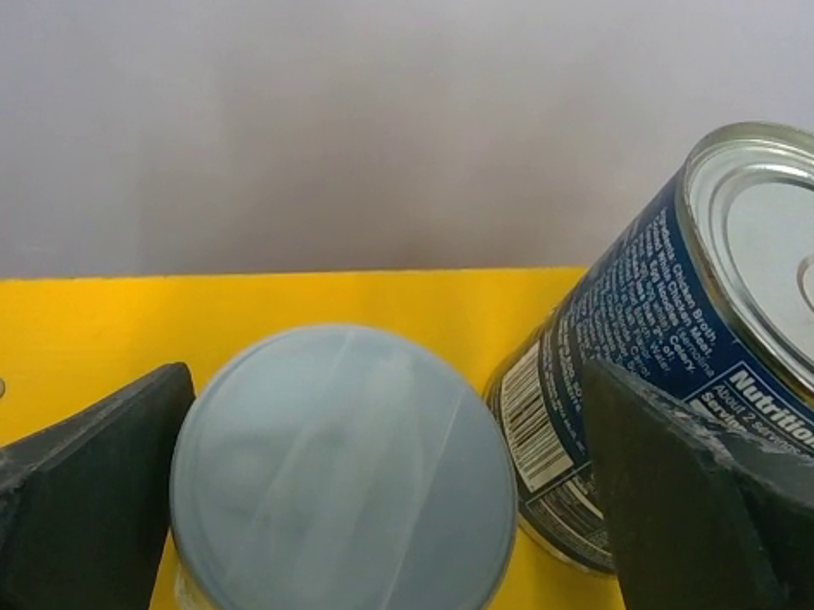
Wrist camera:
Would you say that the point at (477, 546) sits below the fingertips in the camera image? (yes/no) yes
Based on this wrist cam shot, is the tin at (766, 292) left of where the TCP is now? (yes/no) no
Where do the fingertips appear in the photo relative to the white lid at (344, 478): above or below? above
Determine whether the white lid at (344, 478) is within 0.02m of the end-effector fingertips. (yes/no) no
